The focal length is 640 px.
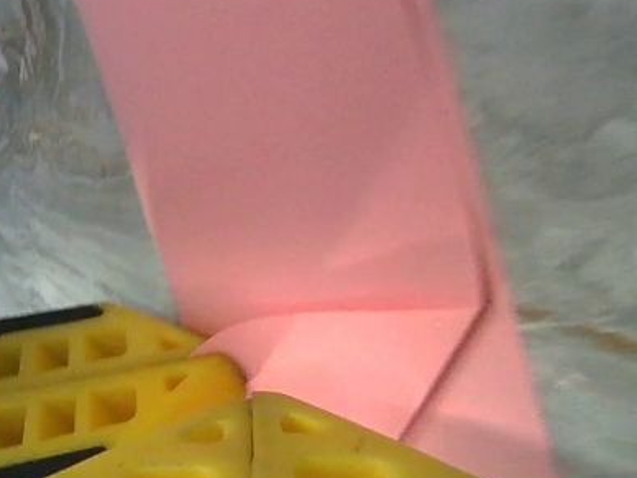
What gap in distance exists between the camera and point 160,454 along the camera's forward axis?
0.243ft

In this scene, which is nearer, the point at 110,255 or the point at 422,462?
the point at 422,462

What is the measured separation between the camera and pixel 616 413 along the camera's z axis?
95 mm

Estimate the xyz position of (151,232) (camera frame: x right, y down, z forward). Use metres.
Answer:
(-0.046, -0.002, 0.172)

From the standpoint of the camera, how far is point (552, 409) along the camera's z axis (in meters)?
0.102

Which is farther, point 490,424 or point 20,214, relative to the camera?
point 20,214

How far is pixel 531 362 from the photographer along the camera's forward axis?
0.102 meters

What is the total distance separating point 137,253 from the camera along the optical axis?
182 millimetres

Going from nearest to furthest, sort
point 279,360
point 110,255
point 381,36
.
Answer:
1. point 381,36
2. point 279,360
3. point 110,255

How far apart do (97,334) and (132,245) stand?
0.034 metres

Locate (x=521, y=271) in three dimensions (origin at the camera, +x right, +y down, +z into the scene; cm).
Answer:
(2.9, 0.5, 9.8)

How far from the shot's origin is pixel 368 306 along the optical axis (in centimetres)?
12.3

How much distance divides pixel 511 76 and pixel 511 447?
59 mm

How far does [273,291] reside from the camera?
0.143 meters

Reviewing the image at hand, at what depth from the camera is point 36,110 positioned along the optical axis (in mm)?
204

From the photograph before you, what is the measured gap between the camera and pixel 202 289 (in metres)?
0.163

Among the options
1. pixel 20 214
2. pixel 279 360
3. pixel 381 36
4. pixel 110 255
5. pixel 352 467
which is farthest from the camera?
pixel 20 214

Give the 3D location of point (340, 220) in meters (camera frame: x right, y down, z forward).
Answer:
(0.004, -0.003, 0.121)

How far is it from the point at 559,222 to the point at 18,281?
244 millimetres

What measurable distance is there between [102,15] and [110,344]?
0.085m

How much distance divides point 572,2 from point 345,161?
0.046m

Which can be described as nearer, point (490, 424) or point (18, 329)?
point (490, 424)

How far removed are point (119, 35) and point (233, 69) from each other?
0.151ft
